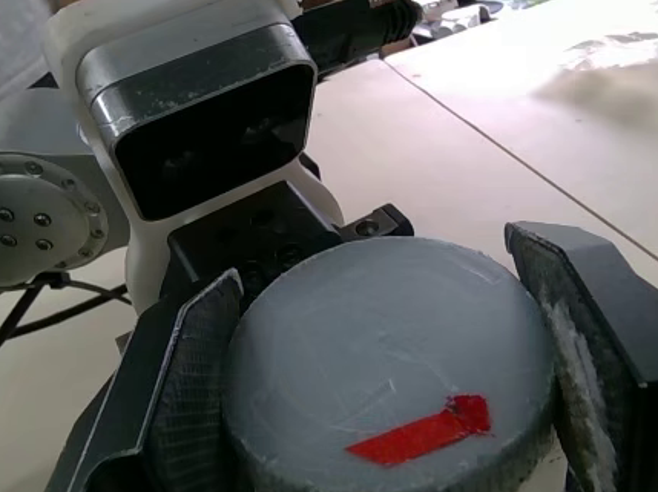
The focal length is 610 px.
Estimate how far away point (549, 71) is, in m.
0.553
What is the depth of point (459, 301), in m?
0.091
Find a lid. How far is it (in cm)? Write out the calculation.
Location: (390, 382)
Edge pixels: (226, 394), (555, 383)
Span in pixels = sqrt((555 - 226)^2 + (394 - 383)^2) = 329 px
Real span ≈ 4.4 cm
Distance = focal length * real span / span in pixels = 610 * 4.4 / 329 = 8.2 cm
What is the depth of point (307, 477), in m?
0.074
